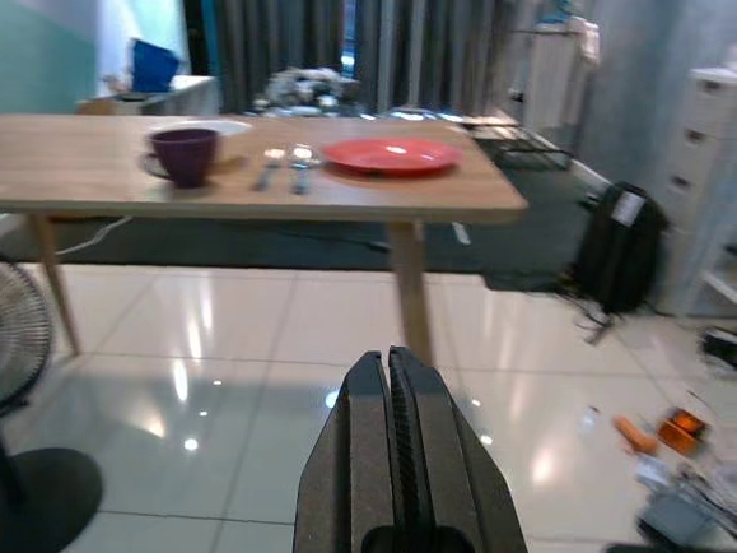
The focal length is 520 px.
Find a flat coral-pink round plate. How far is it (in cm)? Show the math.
Pixel: (392, 154)
Edge pixels: (325, 158), (460, 158)
Span in the image = 460 - 325 = 135 px
True span ≈ 19.3 cm
Depth = focal length * true span / span in the image = 520 * 19.3 / 135 = 74.3 cm
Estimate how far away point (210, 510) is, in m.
1.033
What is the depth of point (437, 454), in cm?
7.5
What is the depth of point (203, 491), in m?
1.075
